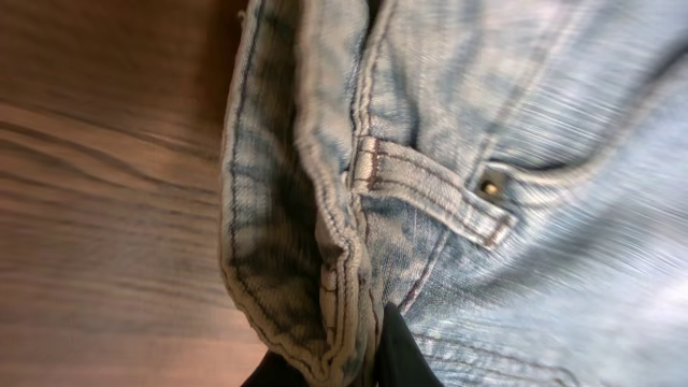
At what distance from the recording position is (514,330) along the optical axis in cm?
17.8

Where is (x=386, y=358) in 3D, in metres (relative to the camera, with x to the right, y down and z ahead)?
(0.007, 0.030, 0.063)

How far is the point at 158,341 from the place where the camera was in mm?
141

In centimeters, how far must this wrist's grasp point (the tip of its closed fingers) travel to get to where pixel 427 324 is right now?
7.9

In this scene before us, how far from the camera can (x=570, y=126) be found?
0.141 m

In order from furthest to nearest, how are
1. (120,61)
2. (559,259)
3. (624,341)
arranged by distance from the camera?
(624,341) → (559,259) → (120,61)

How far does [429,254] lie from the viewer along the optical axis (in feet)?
0.472

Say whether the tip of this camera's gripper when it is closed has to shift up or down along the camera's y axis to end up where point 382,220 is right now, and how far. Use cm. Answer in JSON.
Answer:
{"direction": "up", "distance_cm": 2.3}

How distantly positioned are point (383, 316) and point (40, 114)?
4.36 inches

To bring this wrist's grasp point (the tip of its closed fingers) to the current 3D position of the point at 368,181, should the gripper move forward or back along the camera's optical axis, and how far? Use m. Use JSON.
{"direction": "forward", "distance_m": 0.036}

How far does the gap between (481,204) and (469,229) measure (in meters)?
0.011

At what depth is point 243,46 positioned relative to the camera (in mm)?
104

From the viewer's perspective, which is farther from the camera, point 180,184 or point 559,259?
point 559,259

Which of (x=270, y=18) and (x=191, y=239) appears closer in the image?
(x=270, y=18)

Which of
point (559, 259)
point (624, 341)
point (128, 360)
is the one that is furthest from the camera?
point (624, 341)

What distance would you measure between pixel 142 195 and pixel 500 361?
191mm

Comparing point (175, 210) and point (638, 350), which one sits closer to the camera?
point (175, 210)

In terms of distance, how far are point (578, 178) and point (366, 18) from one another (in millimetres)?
114

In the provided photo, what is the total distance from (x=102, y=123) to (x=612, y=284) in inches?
9.47

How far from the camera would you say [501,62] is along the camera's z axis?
12.5cm

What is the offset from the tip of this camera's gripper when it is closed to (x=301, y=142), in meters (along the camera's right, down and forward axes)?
(-0.014, -0.051, 0.021)

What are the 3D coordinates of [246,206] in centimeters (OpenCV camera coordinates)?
(-3.1, 0.4, 10.9)

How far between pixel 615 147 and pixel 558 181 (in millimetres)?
30

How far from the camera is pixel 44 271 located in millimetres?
118

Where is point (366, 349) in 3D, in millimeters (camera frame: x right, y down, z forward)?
(4, 30, 68)

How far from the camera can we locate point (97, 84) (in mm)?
100

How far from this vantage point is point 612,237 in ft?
0.558
